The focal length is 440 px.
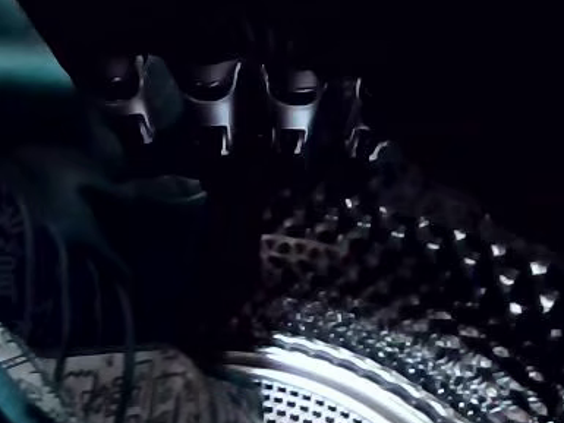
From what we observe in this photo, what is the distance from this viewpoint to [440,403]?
1.298 feet

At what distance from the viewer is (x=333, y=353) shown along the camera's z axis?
42.0cm

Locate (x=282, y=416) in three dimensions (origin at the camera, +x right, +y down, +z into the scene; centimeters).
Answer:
(0.0, 22.1, 46.3)

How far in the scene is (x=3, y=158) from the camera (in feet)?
0.423

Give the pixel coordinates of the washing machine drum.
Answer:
[454,302]

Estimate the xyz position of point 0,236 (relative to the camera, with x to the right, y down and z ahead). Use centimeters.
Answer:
(-7.9, 0.7, 12.9)

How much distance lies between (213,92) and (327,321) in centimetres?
34.0

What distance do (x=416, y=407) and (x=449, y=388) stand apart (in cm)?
5.5

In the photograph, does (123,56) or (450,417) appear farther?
(450,417)

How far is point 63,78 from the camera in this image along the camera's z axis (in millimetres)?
119

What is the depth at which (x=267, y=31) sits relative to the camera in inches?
2.73

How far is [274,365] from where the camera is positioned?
0.467 metres

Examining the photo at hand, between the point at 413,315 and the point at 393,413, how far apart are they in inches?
4.86

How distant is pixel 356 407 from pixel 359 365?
0.065m

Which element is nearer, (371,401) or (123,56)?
(123,56)

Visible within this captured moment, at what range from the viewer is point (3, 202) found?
0.129m

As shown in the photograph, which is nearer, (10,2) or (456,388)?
(10,2)

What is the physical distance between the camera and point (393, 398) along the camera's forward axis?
1.485ft
